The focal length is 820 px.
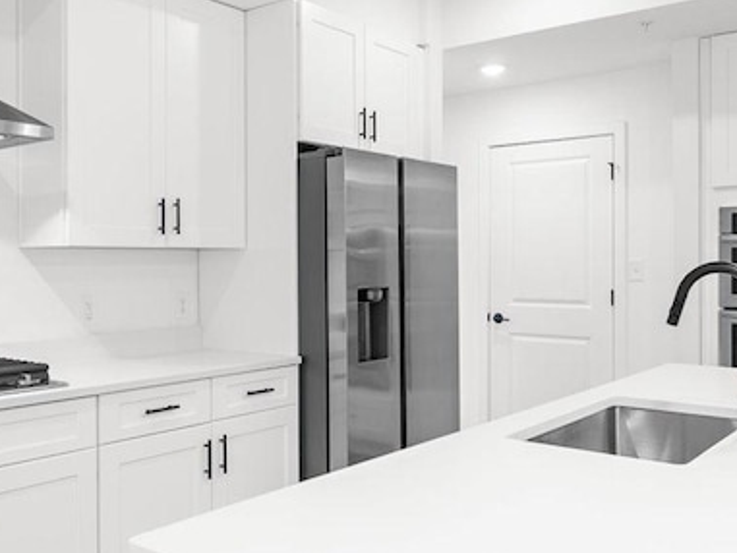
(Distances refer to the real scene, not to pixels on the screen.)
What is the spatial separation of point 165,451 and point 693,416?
1.71 meters

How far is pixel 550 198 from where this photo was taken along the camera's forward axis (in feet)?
16.9

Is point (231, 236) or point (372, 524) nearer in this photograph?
point (372, 524)

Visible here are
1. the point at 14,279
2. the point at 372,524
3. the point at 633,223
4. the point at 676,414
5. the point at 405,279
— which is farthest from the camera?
the point at 633,223

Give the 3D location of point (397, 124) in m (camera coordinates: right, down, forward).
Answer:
(0.14, -0.74, 3.98)

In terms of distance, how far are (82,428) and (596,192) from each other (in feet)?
11.4

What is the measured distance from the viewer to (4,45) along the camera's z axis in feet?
9.77

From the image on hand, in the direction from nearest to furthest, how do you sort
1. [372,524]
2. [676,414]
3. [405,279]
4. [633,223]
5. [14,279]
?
1. [372,524]
2. [676,414]
3. [14,279]
4. [405,279]
5. [633,223]

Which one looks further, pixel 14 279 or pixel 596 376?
pixel 596 376

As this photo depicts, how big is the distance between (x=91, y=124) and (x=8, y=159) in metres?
0.36

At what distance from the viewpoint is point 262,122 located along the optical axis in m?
3.51

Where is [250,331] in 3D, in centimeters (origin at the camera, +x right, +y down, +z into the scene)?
(-52, 24, 354)

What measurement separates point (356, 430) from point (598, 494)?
6.83 ft

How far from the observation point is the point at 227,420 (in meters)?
3.07

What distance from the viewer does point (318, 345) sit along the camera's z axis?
3.34m

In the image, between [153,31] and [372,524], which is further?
[153,31]

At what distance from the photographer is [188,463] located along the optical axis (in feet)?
9.59

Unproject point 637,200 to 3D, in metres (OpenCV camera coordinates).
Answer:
(1.56, -0.45, 4.85)

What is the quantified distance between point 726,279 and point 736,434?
247cm

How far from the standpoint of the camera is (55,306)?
3133 mm

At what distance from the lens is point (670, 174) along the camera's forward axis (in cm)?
473

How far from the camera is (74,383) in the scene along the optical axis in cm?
260

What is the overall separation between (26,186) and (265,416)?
127cm
